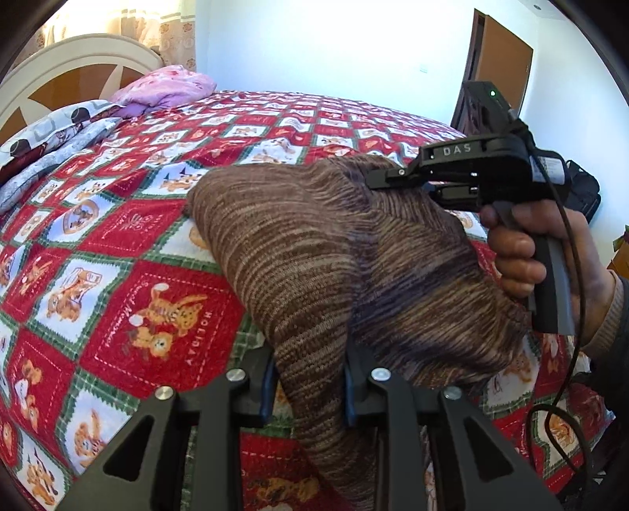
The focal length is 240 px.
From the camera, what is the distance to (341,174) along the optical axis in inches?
6.98

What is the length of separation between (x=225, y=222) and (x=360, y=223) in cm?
8.5

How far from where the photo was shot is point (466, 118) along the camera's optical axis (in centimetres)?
160.9

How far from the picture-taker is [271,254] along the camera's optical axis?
0.106 metres

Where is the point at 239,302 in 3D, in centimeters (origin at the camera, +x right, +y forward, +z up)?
(-4.1, 13.9, -2.1)

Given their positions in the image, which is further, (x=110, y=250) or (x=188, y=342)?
(x=110, y=250)

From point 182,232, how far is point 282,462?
175 millimetres

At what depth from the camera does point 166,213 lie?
194 millimetres

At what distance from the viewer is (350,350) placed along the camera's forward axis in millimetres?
95

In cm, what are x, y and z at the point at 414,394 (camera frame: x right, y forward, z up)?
(3.7, 6.9, -4.3)

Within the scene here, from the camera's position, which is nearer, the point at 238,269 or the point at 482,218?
the point at 238,269

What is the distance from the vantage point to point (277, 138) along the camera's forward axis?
38.4cm

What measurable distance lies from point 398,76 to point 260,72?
4.195ft

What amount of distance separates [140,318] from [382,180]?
0.196 metres

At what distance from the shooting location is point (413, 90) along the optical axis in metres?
1.658

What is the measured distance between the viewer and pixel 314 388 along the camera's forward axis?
8.2 cm

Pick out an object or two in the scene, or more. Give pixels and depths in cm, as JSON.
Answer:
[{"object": "holiday quilt", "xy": [129, 244], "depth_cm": 16.0}, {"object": "brown knit garment", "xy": [314, 251], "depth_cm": 10.6}]

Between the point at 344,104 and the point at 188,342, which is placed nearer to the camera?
the point at 188,342
